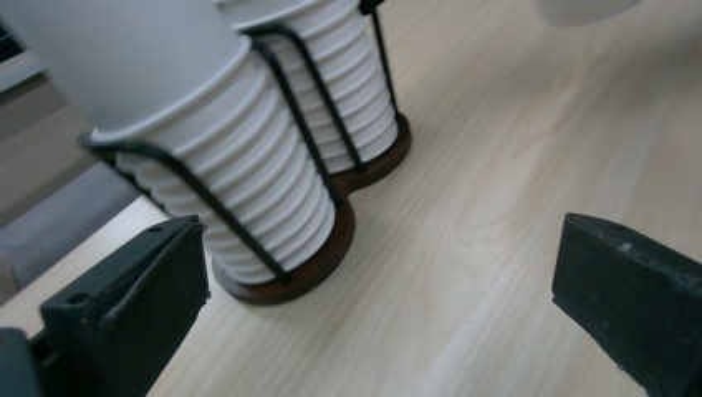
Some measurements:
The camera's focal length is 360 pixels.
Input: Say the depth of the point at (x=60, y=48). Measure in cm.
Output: 13.2 cm.
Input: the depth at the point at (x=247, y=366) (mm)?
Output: 198 mm.
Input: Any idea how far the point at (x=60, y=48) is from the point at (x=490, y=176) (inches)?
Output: 9.2 in.
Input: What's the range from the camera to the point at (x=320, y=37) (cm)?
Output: 21.2 cm.
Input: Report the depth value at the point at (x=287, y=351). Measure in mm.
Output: 197 mm.
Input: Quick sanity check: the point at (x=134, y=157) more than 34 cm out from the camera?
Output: No.
